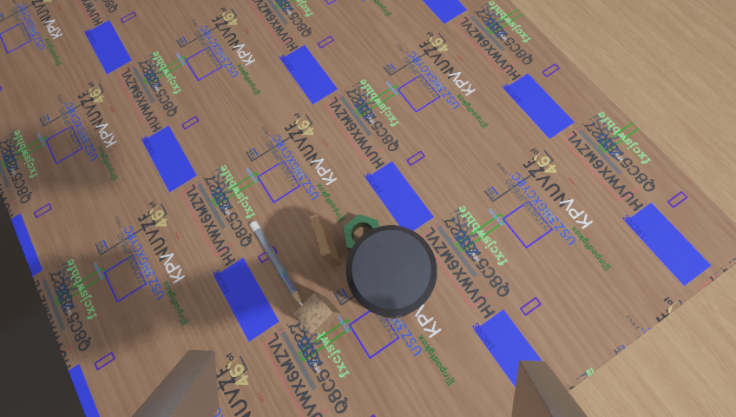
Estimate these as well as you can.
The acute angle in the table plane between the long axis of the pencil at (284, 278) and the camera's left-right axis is 56 degrees.
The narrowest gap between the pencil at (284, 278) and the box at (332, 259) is 38 millimeters.
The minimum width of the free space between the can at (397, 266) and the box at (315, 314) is 24 millimeters.
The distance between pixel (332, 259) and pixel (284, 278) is 59 millimeters.
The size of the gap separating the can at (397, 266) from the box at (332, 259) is 25 millimeters.
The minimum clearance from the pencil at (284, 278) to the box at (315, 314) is 8 millimeters.
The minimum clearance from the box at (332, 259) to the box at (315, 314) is 27 millimeters.
